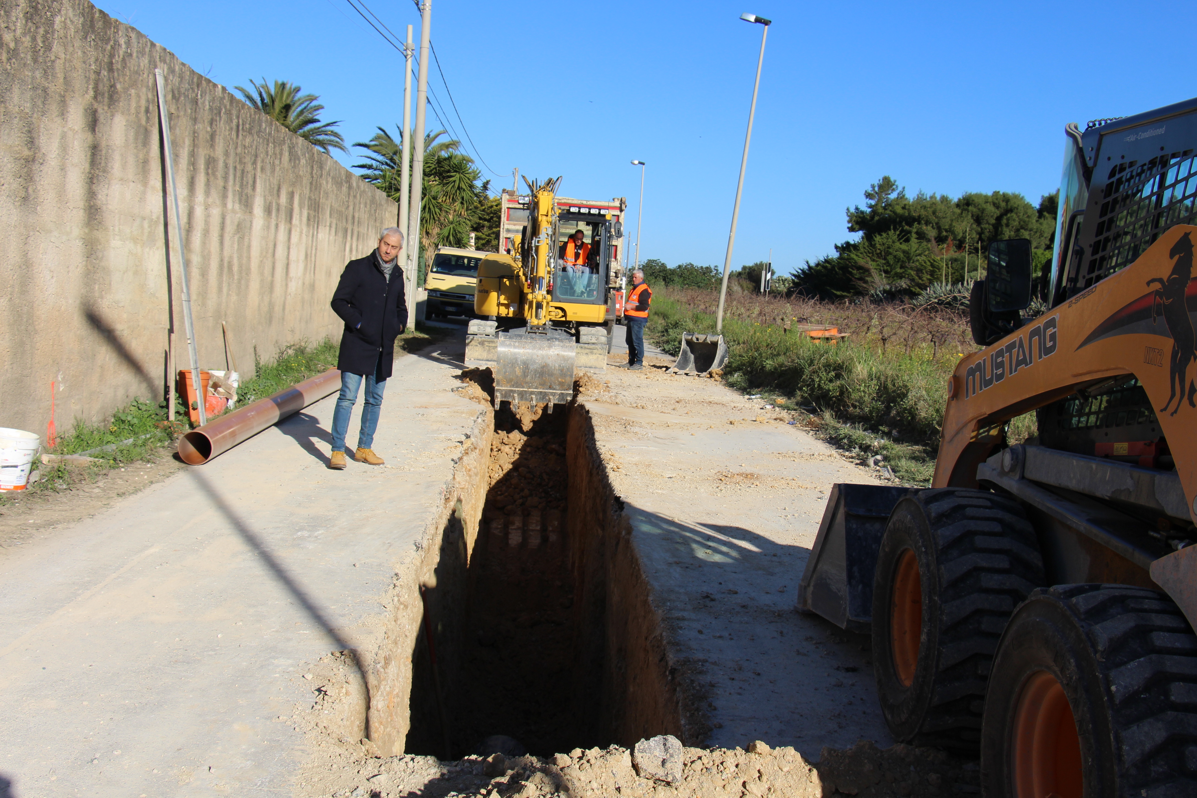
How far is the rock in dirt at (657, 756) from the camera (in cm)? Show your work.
Edges: (632, 759), (682, 759)
Real size ≈ 15.3 cm
Size in the image = 682 - 632 = 50 px
Focal length ≈ 840 px
Depth = focal length × real size / size in the image = 840 × 15.3 / 50 = 257.0 cm
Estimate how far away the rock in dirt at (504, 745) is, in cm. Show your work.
Edges: (474, 750), (526, 749)
Real size ≈ 33.1 cm
Size in the image = √((526 - 474)² + (750 - 749)²) = 52 px
Depth = focal length × real size / size in the image = 840 × 33.1 / 52 = 534.7 cm
